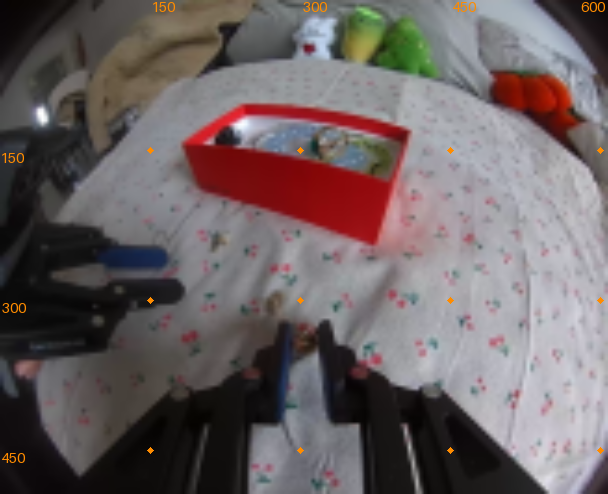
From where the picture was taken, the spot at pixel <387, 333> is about 0.13 m away.
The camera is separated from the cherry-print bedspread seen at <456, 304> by 0.13 m.
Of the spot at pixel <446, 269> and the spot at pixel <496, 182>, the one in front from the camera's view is the spot at pixel <446, 269>.
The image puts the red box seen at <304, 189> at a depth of 0.15 m.
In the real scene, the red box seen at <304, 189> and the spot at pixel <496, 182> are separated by 0.23 m, point to point.
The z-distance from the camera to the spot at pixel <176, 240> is 0.18 m.
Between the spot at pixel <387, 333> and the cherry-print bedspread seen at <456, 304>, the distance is 0.05 m.
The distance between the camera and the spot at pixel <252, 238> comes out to 0.17 m.
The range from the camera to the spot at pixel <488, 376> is 0.10 m.
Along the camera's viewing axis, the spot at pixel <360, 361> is 0.12 m out.
